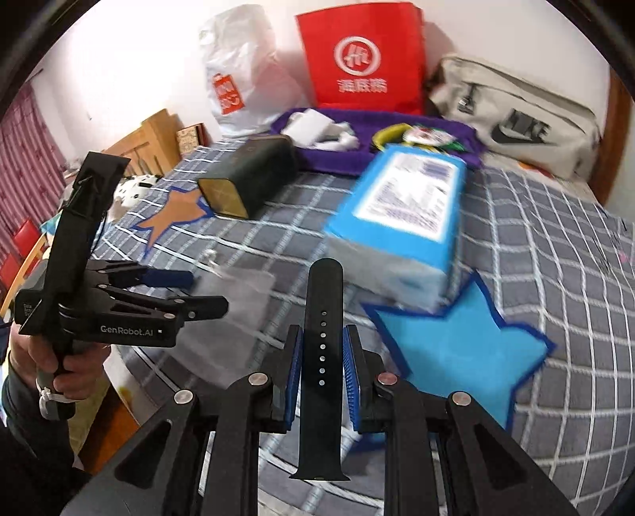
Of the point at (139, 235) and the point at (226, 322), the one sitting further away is the point at (139, 235).
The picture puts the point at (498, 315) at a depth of 15.6 centimeters.
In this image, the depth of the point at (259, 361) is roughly 17.3 centimeters.
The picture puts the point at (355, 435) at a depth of 12.8 centimeters.
